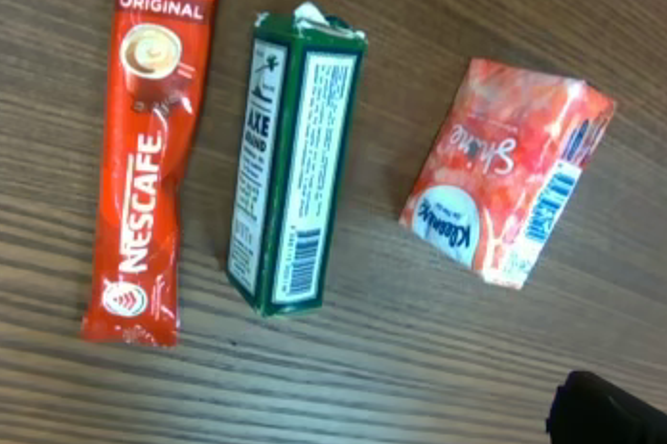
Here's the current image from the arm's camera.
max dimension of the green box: 9.9 centimetres
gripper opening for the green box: 3.5 centimetres
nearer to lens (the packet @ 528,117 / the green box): the green box
